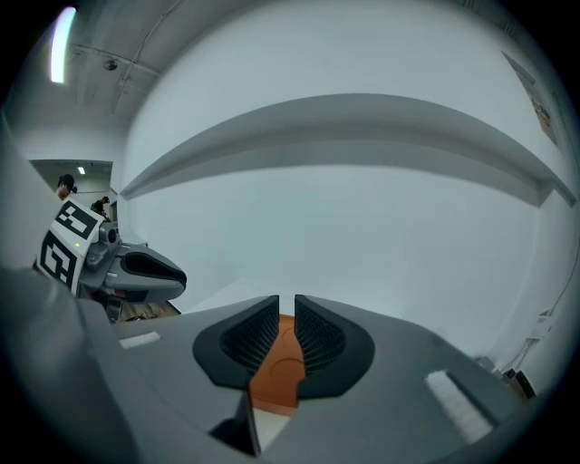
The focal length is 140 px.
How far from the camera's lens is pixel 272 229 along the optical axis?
22.43 inches

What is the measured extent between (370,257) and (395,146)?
405 millimetres

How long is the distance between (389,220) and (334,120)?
1.295 feet

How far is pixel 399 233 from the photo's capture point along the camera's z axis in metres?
0.396

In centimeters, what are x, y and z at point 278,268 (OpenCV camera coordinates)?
(-5.0, 17.1, 58.8)

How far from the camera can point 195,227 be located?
2.515ft

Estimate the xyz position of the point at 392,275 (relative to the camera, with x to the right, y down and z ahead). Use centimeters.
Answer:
(37.8, 16.9, 42.0)

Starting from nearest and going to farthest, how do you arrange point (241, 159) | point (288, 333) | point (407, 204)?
point (288, 333) < point (407, 204) < point (241, 159)

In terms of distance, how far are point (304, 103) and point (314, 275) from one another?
1.965ft

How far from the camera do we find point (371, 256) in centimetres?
44.3

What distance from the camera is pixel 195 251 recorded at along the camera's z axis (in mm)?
806

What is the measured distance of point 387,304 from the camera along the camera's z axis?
0.435 metres

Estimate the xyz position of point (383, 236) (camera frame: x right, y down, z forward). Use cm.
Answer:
(32.4, 2.4, 41.8)

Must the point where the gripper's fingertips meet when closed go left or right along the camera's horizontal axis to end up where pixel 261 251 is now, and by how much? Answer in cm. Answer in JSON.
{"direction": "left", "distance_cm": 12.2}

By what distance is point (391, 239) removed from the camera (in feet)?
1.344

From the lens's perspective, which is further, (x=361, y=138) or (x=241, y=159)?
(x=241, y=159)

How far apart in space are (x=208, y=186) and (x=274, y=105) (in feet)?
1.805

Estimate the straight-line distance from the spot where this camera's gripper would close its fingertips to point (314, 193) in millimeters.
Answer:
433

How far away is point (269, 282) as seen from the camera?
61.8 centimetres

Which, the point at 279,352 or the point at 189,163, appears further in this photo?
the point at 189,163

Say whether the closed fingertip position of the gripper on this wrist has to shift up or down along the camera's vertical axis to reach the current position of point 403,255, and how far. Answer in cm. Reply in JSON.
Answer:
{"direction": "down", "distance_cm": 3.6}

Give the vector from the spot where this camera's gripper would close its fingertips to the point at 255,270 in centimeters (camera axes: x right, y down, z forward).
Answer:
(-16.2, 14.4, 53.2)

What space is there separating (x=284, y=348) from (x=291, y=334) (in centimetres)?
4.7

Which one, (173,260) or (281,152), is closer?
(281,152)

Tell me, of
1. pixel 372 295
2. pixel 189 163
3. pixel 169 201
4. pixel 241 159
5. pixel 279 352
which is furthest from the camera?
pixel 169 201

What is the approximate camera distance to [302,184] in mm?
497

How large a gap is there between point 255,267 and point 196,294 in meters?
0.716
